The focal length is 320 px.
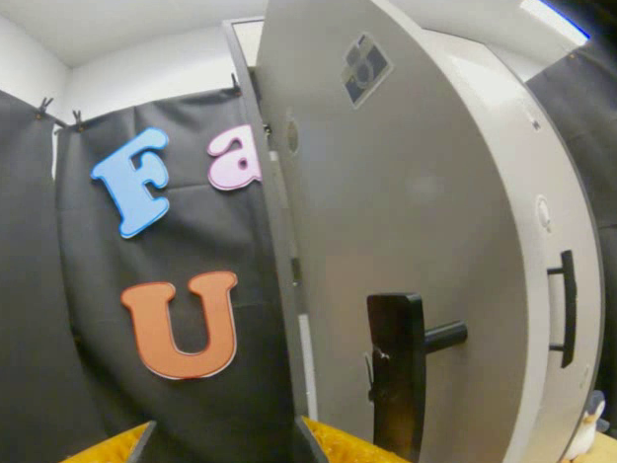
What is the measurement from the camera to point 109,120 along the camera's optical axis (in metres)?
0.80

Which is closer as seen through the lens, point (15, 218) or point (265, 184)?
point (265, 184)

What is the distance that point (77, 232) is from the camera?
27.55 inches

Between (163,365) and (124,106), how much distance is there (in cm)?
94.0

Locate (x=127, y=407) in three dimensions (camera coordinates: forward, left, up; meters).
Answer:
(0.634, 0.480, -0.546)

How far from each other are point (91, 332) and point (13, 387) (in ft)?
1.04

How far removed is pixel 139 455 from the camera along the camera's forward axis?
0.247 feet

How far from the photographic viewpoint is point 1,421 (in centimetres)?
27.1

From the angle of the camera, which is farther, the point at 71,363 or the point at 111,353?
the point at 111,353

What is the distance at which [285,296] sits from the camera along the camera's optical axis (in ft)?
0.98

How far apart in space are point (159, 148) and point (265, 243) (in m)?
0.44

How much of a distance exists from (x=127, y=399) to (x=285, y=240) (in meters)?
0.76

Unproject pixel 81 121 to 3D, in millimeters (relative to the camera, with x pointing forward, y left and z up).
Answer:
(770, 681, 447)

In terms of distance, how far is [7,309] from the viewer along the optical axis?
40.5 cm

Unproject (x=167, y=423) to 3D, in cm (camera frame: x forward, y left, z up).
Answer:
(65.1, 36.5, -59.7)

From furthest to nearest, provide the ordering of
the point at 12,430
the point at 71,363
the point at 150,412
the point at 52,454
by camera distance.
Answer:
1. the point at 150,412
2. the point at 71,363
3. the point at 52,454
4. the point at 12,430

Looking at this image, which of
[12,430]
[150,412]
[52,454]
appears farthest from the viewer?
[150,412]

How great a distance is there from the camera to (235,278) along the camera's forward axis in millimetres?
792

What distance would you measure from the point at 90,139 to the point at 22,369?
2.549 ft

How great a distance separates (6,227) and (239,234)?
59.1 centimetres

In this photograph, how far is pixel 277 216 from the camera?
0.32 meters

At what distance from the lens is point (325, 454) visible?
9.4cm
